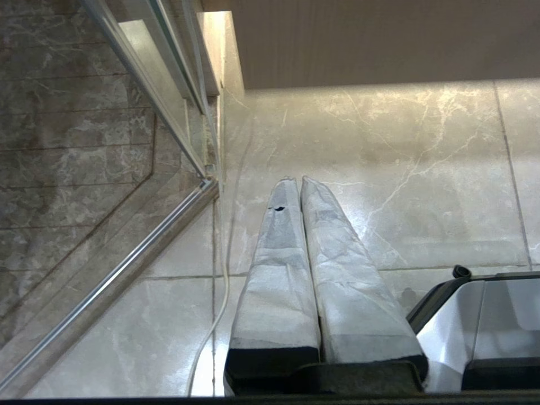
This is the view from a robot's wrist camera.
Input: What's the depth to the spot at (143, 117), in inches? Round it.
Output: Looks like 29 inches.
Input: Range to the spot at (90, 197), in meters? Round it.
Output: Close to 0.68 meters.
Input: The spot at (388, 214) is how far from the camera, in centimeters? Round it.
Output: About 69 centimeters from the camera.
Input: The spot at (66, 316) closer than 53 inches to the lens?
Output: Yes
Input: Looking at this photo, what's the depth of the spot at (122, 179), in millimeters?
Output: 695 millimeters, roughly.
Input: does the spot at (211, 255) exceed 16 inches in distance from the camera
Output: Yes
